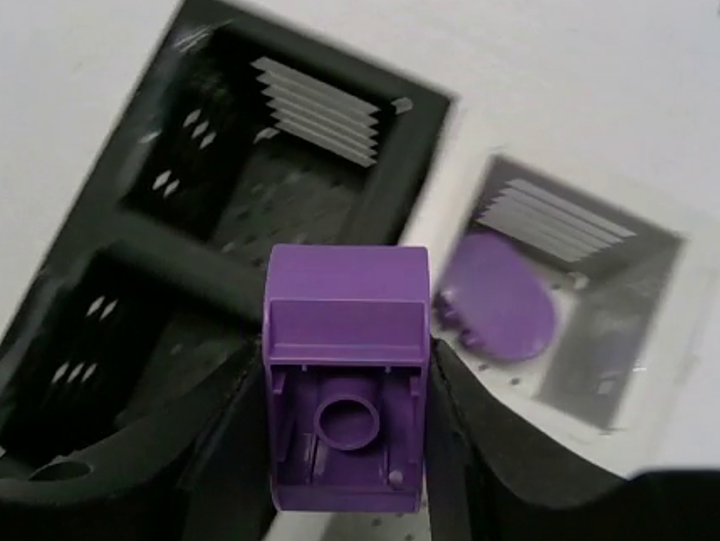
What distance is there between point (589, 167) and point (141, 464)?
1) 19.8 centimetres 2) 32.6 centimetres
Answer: 1
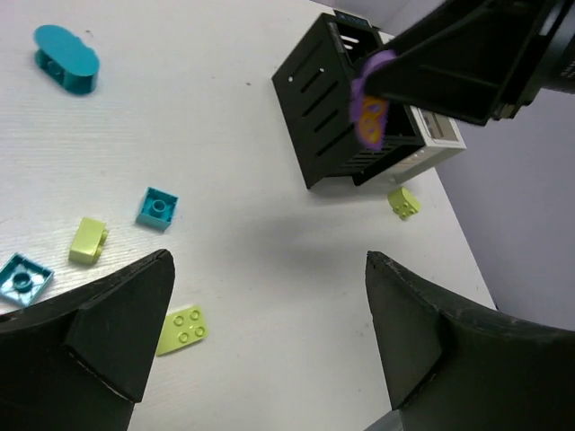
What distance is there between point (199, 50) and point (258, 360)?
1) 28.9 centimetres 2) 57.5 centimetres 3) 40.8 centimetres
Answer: 3
